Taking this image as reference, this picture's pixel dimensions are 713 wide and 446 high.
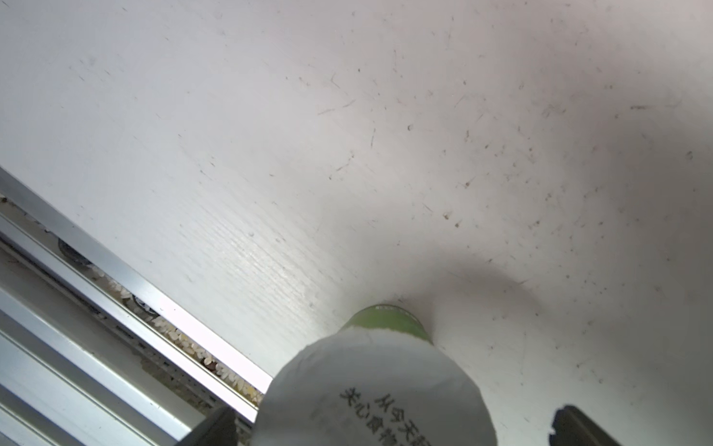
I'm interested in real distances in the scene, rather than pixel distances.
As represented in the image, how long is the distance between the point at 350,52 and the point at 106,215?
13.6 cm

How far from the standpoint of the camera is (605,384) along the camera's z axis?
0.147 meters

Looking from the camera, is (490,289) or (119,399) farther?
(119,399)

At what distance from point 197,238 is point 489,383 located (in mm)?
158

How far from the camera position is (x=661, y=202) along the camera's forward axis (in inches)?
5.54

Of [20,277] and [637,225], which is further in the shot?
[20,277]

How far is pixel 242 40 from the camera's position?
15.8 centimetres

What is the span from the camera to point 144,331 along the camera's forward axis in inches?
7.08

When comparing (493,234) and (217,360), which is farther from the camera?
(217,360)

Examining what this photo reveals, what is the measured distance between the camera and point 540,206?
0.482 feet

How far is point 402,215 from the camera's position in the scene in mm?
154

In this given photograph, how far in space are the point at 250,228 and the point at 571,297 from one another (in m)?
0.159

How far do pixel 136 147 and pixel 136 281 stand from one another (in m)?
0.060

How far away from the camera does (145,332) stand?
0.590 feet

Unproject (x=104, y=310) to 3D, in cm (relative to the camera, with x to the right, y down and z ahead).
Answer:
(-12.9, 4.3, 18.3)

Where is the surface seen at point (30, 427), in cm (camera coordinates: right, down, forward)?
(-15.8, 9.4, 17.5)

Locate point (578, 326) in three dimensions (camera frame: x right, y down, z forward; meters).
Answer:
(0.111, 0.048, 0.147)

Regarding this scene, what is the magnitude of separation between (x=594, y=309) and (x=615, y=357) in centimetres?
2.6

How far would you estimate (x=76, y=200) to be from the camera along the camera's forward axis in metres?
0.170

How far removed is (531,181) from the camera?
147mm

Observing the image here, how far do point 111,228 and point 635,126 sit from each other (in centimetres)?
25.3
